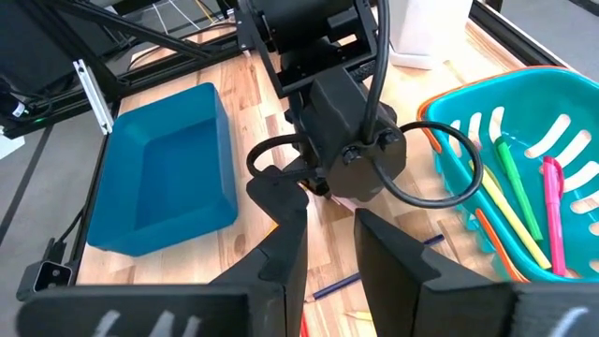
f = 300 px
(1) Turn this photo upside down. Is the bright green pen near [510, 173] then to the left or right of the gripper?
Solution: left
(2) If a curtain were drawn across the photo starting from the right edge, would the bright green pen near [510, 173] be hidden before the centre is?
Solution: yes
